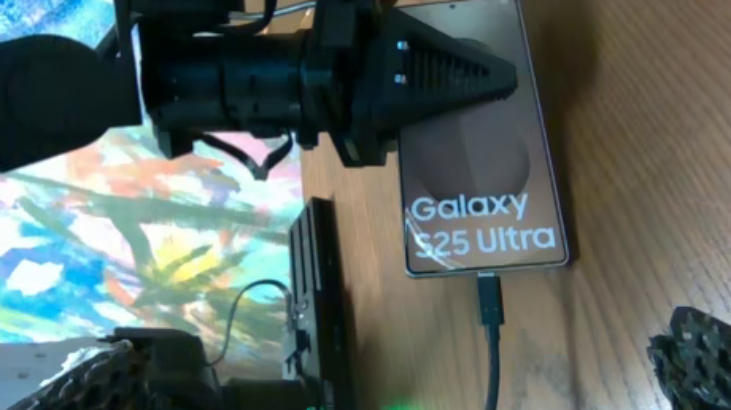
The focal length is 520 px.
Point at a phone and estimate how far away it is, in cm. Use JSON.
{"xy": [482, 208], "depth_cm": 25.0}
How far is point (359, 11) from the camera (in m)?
0.247
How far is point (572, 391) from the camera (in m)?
0.227
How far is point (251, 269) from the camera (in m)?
1.248
